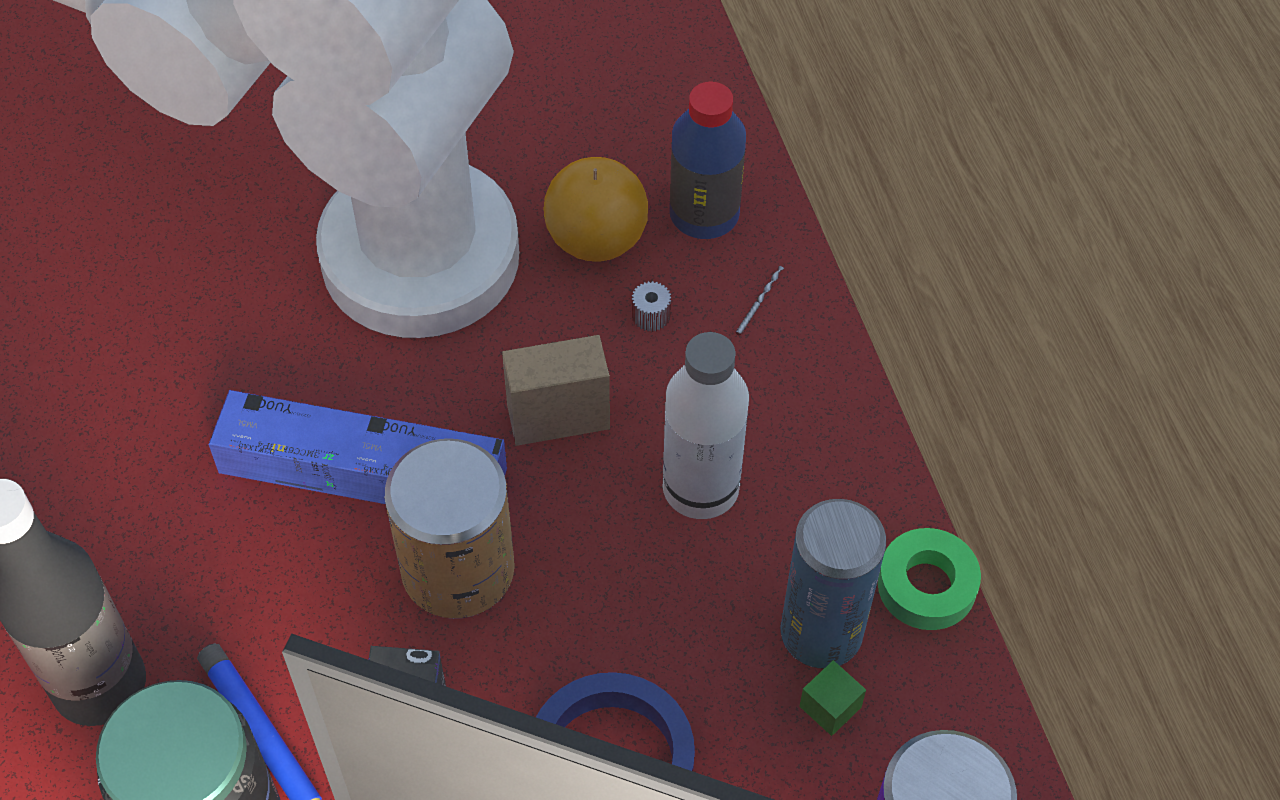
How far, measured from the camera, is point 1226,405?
7.892ft

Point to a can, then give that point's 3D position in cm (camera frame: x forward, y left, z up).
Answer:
[831, 582], at (110.3, -11.1, -10.6)

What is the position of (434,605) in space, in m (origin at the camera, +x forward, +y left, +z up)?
(1.209, 0.131, -0.131)

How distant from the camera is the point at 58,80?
146.8 cm

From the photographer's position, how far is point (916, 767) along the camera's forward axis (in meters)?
1.058

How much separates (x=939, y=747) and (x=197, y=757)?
0.409 m

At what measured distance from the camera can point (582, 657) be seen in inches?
47.70

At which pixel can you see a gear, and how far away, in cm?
(651, 306), 133.0 cm

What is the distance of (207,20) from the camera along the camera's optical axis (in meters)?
1.223

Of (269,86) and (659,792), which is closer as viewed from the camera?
(659,792)

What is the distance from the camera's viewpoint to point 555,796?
28.31 inches

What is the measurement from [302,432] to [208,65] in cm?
24.8

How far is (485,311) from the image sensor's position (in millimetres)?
1345

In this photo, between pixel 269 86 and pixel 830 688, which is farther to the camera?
pixel 269 86

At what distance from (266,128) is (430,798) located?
78.9 centimetres

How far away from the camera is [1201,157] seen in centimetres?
262.2

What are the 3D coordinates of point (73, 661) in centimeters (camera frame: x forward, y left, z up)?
(110.7, 33.1, -15.3)

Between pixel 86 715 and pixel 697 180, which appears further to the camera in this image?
pixel 697 180

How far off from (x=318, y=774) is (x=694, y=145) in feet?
1.615
